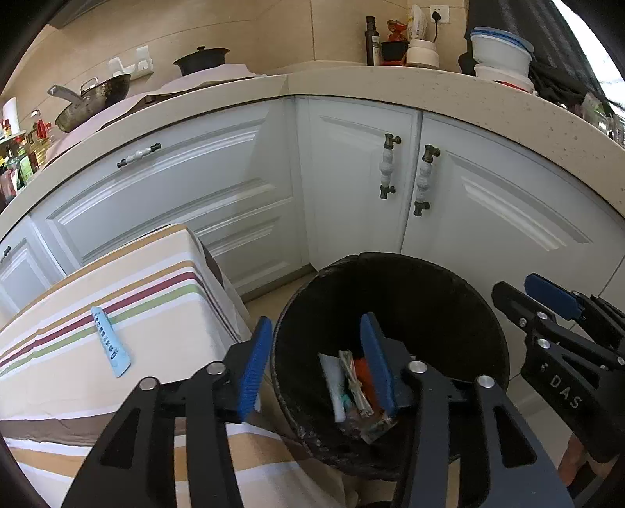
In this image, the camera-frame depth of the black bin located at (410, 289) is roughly 33.3 centimetres.
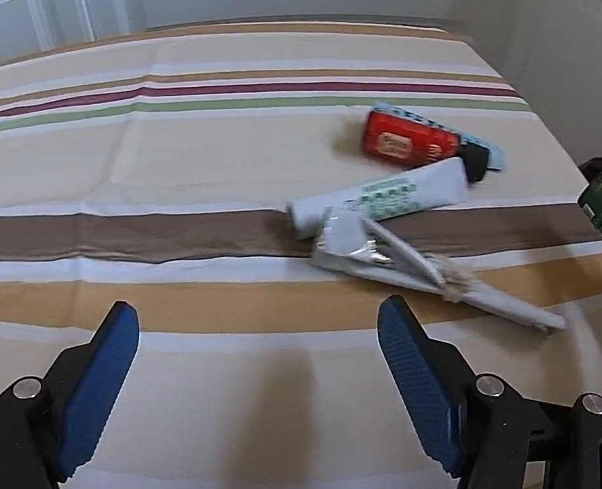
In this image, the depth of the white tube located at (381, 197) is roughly 17.9 centimetres.
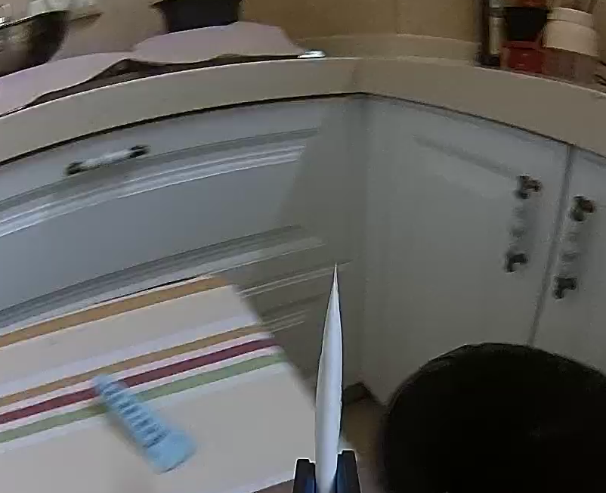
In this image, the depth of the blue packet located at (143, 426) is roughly 24.3 centimetres.
